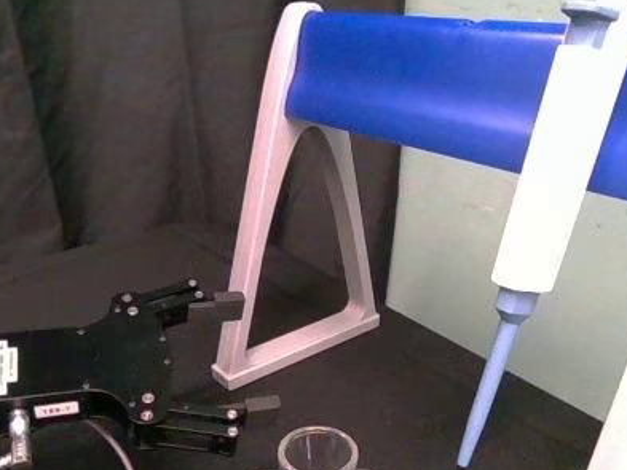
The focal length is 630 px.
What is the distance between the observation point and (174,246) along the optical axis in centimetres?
75.1

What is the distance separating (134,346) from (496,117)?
21.8cm

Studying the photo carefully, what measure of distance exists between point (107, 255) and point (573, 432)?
1.708ft

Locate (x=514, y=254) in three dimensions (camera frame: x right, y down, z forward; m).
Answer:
(0.087, 0.009, 0.281)

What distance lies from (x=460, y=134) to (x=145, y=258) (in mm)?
470

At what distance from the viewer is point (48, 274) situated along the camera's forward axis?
0.678m

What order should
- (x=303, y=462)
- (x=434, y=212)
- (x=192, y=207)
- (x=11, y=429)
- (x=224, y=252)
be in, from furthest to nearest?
(x=434, y=212)
(x=192, y=207)
(x=224, y=252)
(x=11, y=429)
(x=303, y=462)

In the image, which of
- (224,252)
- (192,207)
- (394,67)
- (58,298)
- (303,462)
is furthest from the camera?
(192,207)

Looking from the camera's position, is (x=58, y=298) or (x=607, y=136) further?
(x=58, y=298)

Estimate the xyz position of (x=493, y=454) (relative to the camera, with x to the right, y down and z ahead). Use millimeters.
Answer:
(123, 151, 427)

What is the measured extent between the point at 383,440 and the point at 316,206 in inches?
20.70

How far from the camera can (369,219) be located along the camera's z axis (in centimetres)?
98.1

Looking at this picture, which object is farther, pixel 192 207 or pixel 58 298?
pixel 192 207

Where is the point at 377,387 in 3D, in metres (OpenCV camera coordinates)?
(0.050, 0.122, 0.495)

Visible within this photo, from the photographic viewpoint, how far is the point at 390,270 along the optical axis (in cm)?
104.8

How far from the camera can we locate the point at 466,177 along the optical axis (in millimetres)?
883

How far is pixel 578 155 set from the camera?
26.8 centimetres

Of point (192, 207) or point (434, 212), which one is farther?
point (434, 212)

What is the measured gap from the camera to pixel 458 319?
0.963 m

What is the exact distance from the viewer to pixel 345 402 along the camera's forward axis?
477 mm

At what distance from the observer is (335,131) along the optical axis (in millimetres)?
478

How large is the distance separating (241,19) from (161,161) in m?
0.196

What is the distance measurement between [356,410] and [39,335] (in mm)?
247
